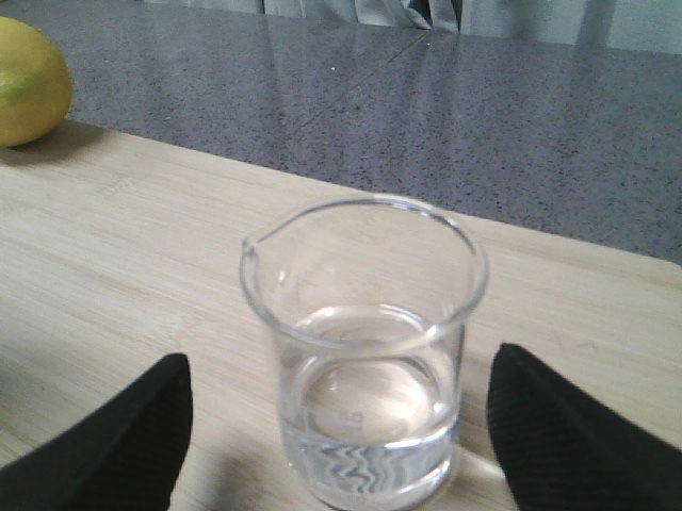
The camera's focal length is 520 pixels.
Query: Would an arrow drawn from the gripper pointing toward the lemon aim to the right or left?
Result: left
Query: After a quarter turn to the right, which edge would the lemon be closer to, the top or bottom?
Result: top
